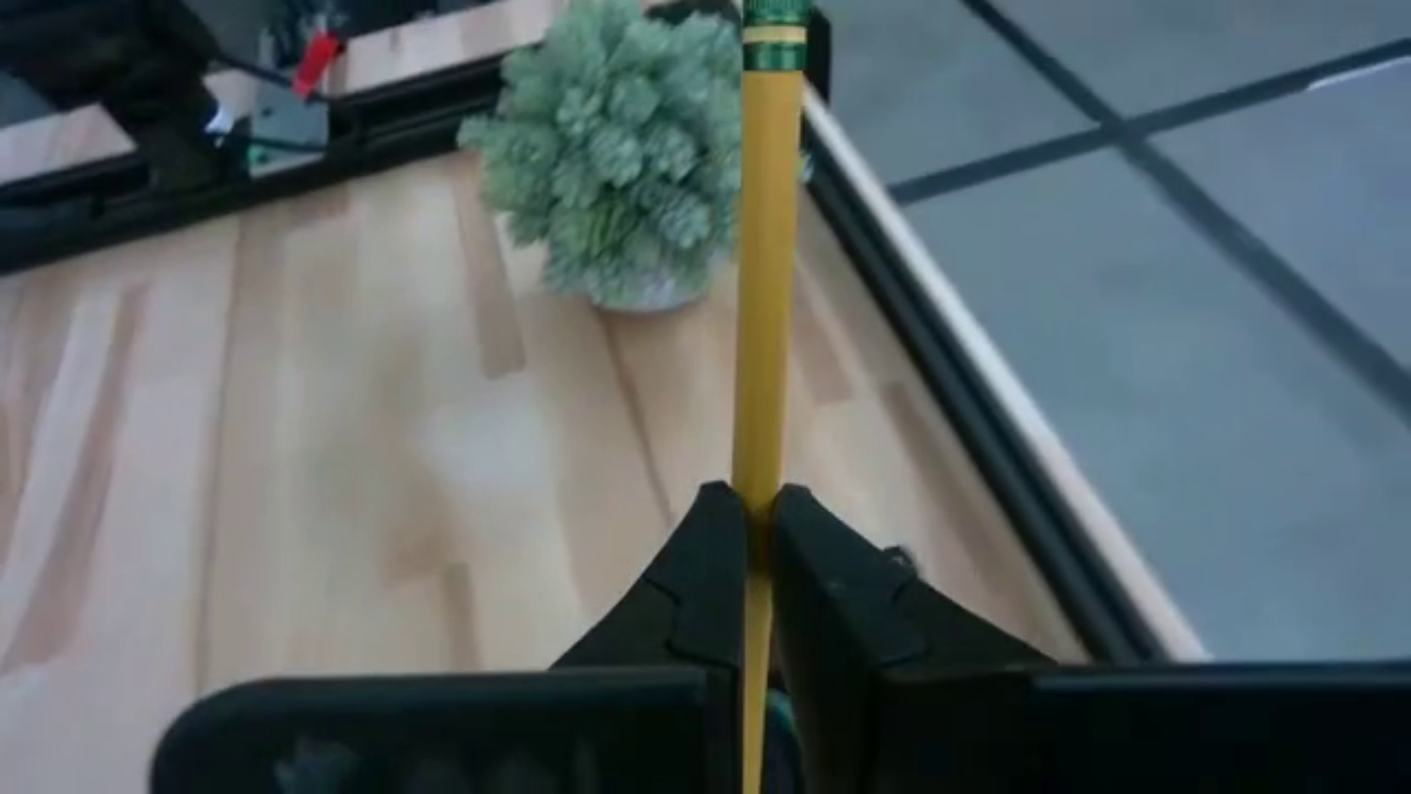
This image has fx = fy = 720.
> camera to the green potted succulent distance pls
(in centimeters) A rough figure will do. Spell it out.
twenty-seven centimetres
